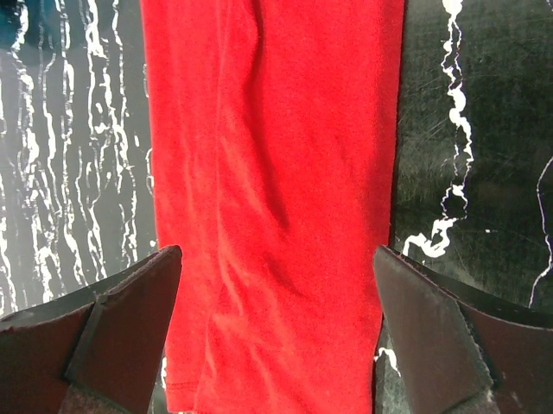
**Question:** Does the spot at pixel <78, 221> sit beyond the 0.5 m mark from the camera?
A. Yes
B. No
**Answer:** B. No

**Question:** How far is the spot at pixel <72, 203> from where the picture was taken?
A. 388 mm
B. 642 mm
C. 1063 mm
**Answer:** A. 388 mm

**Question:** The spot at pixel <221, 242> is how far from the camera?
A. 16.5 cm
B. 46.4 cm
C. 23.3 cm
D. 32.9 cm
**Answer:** C. 23.3 cm

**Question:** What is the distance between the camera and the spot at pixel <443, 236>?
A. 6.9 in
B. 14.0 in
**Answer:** A. 6.9 in

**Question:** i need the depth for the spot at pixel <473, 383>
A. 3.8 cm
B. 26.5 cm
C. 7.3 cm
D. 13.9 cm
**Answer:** C. 7.3 cm

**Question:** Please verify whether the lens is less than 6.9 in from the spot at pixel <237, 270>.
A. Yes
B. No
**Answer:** B. No

